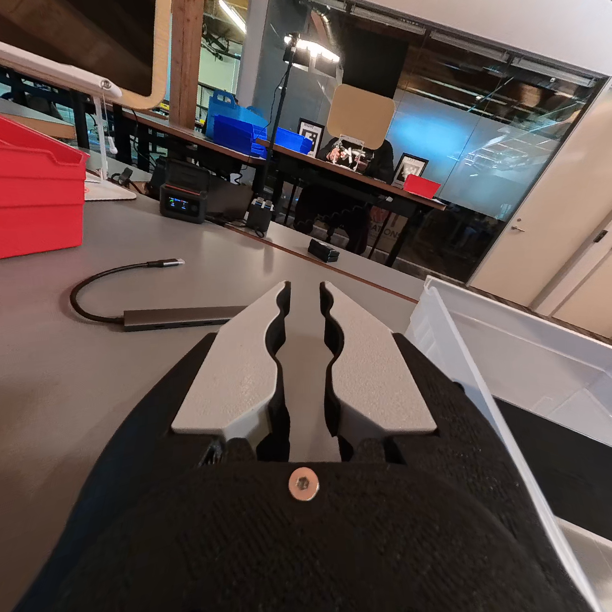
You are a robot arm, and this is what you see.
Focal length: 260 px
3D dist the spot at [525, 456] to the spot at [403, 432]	0.18 m
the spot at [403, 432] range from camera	0.06 m
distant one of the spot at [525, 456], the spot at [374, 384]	the spot at [525, 456]
